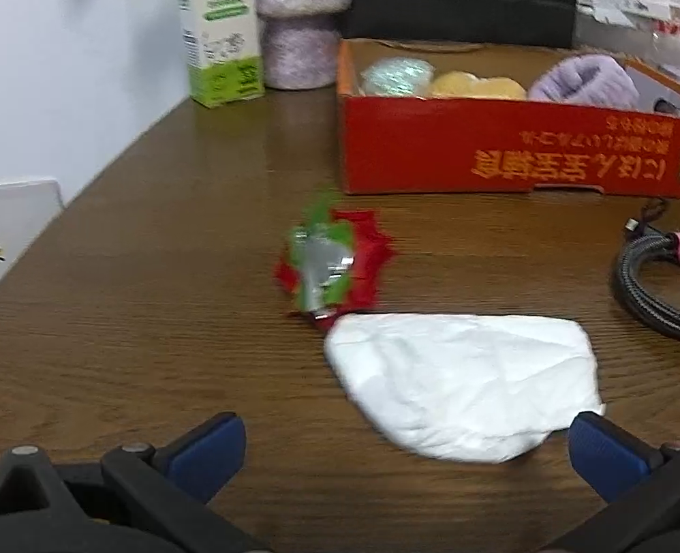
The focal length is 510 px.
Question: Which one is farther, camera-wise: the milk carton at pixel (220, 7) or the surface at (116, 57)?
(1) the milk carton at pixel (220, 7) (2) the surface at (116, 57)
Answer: 2

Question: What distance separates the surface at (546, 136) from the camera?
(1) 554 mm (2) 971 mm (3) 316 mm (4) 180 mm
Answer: 3

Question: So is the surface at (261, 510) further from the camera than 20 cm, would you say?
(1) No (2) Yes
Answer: 1

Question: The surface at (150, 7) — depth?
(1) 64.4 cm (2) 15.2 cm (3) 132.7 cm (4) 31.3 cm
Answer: 1

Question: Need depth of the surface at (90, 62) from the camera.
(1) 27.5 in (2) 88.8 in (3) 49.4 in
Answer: 1

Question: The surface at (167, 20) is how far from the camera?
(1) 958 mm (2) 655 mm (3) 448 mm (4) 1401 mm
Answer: 2

